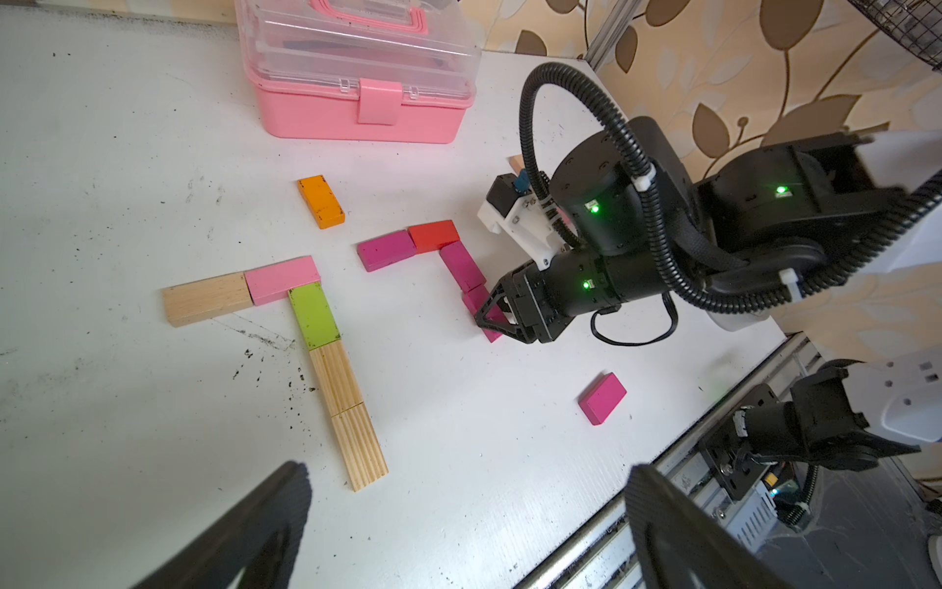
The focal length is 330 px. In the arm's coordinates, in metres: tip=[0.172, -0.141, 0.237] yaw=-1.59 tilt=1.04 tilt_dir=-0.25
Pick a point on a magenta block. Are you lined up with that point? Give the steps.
Magenta block: pixel (390, 248)
Where the gripper would land if it went straight down: (376, 492)
Error right in the picture ≈ -0.016 m (measured parallel to the ground, though from here the point appears right of the landing spot)
Error up in the picture ≈ 0.222 m
Picture right, in the arm's axes = (cos(yaw), sin(yaw)) = (cos(-1.59), sin(-1.59)) = (-0.019, -1.000)
Picture up, in the arm's axes = (-sin(yaw), cos(yaw)) = (1.000, -0.019)
Move = error right × picture right + error up × picture up = -0.016 × (-0.019, -1.000) + 0.222 × (1.000, -0.019) = (0.222, 0.012) m
New position = tip + move = (0.172, -0.141) + (0.222, 0.012) = (0.394, -0.129) m
Distance to move = √(0.222² + 0.012²) = 0.222 m
Lined up (within 0.02 m)? 0.222 ≥ 0.02, so no
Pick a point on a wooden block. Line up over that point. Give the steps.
Wooden block: pixel (204, 299)
Where the gripper would land if it went straight down: (376, 492)
Error right in the picture ≈ -0.165 m
Error up in the picture ≈ 0.135 m
Picture right, in the arm's axes = (cos(yaw), sin(yaw)) = (cos(-1.59), sin(-1.59)) = (-0.019, -1.000)
Picture up, in the arm's axes = (-sin(yaw), cos(yaw)) = (1.000, -0.019)
Move = error right × picture right + error up × picture up = -0.165 × (-0.019, -1.000) + 0.135 × (1.000, -0.019) = (0.138, 0.162) m
New position = tip + move = (0.172, -0.141) + (0.138, 0.162) = (0.310, 0.021) m
Distance to move = √(0.138² + 0.162²) = 0.213 m
Lined up already (within 0.02 m)? 0.213 ≥ 0.02, so no
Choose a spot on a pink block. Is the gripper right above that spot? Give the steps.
Pink block: pixel (270, 281)
Where the gripper would land if it went straight down: (376, 492)
Error right in the picture ≈ -0.120 m
Error up in the picture ≈ 0.161 m
Picture right, in the arm's axes = (cos(yaw), sin(yaw)) = (cos(-1.59), sin(-1.59)) = (-0.019, -1.000)
Picture up, in the arm's axes = (-sin(yaw), cos(yaw)) = (1.000, -0.019)
Move = error right × picture right + error up × picture up = -0.120 × (-0.019, -1.000) + 0.161 × (1.000, -0.019) = (0.163, 0.117) m
New position = tip + move = (0.172, -0.141) + (0.163, 0.117) = (0.335, -0.024) m
Distance to move = √(0.163² + 0.117²) = 0.201 m
Lined up (within 0.02 m)? 0.201 ≥ 0.02, so no
